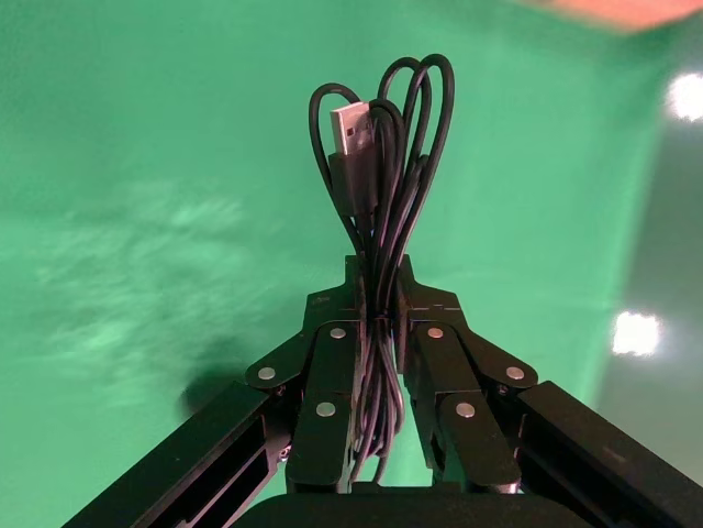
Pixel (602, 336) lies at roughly 14.6 inches from the camera.
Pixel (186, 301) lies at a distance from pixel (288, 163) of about 4.0 inches.
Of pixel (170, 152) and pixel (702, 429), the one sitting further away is pixel (702, 429).
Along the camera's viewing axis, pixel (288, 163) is 11.3 inches out.
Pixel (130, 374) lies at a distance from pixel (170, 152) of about 5.2 inches.
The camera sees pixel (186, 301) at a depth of 11.2 inches.
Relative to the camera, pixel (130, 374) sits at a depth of 11.2 inches.
